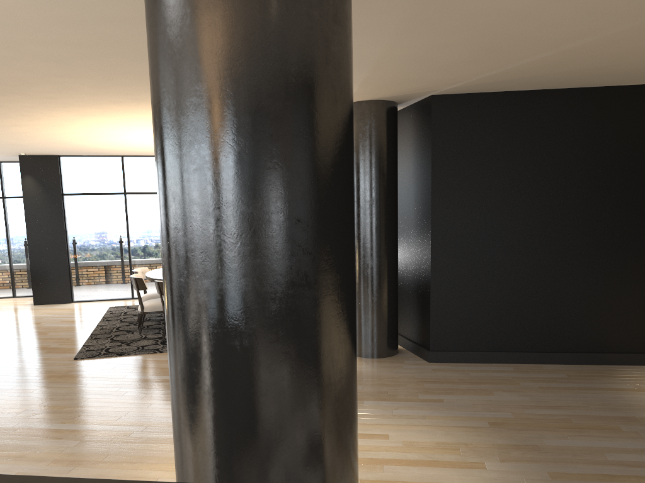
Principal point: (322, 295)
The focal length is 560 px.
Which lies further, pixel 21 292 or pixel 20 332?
pixel 21 292

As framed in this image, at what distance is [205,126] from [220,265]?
497 mm

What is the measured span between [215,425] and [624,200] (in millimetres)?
4899

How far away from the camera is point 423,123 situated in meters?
5.72

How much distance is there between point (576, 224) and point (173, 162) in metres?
4.64

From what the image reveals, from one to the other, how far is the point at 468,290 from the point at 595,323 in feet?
4.26

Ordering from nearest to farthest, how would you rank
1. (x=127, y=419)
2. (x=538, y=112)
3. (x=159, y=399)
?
(x=127, y=419) < (x=159, y=399) < (x=538, y=112)

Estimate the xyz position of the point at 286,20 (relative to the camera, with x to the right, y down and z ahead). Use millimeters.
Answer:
(-131, -992, 2008)

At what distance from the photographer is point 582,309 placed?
562 cm

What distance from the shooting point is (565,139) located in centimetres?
540

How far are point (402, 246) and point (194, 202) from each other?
4648 mm

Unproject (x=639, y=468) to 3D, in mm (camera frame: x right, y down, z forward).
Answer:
(1950, 1075, 3426)

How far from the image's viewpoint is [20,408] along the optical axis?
4.77 m

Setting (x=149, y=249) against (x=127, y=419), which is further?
(x=149, y=249)

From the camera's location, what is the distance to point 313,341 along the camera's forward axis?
2.24 metres

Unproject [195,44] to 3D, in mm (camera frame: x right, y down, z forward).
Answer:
(-441, -868, 1930)

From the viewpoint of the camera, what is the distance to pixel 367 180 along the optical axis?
230 inches

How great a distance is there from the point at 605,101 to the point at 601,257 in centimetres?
149

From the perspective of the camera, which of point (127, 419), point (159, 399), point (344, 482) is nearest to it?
point (344, 482)

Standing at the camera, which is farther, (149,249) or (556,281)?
(149,249)

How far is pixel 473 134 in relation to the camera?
551 centimetres

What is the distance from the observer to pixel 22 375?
19.0ft

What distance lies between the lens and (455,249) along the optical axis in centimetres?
570
